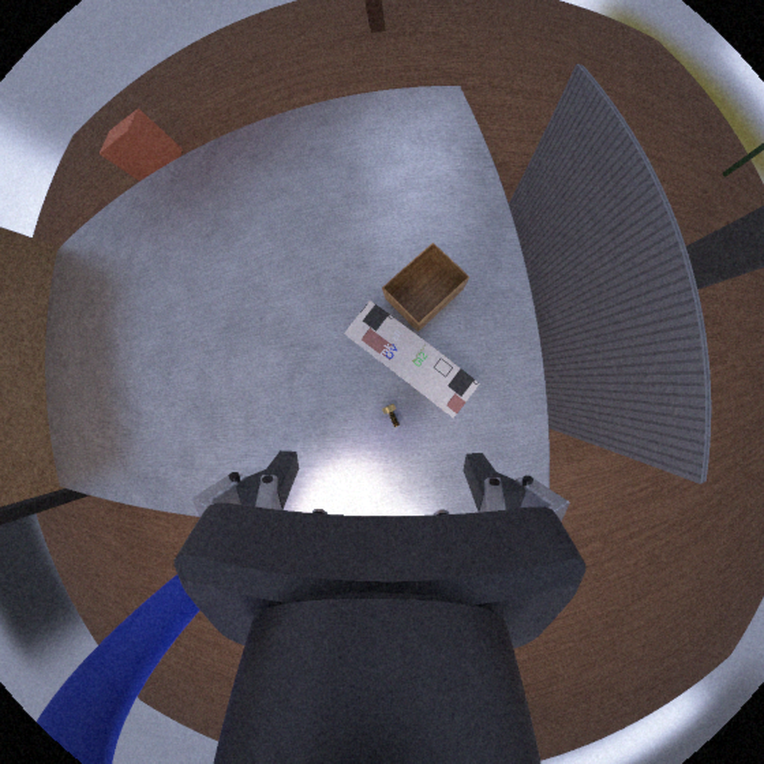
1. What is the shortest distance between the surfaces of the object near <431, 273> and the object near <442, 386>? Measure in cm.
0.7 cm
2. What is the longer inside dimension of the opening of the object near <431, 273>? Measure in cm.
9.2 cm
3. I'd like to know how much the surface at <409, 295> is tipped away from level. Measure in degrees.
0 deg
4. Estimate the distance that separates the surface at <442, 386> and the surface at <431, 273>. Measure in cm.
17.3 cm
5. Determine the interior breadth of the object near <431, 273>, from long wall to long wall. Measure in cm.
6.6 cm
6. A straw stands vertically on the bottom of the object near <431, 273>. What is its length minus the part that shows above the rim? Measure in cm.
5.7 cm
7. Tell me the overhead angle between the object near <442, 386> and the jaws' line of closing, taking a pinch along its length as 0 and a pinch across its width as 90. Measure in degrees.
37 deg
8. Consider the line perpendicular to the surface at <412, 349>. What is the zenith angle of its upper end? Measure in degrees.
0 deg
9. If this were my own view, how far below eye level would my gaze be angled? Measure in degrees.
84 deg
